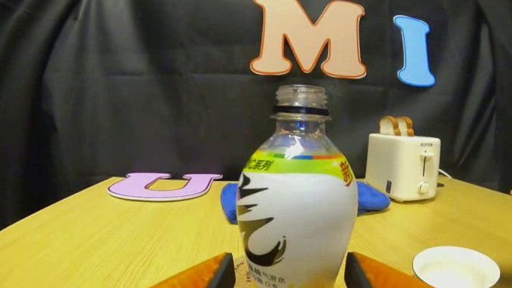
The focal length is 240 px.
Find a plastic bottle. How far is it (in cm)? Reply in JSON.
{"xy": [296, 183], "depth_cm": 10.7}
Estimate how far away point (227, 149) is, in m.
0.720
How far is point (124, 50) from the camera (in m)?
0.574
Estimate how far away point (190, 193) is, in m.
0.548
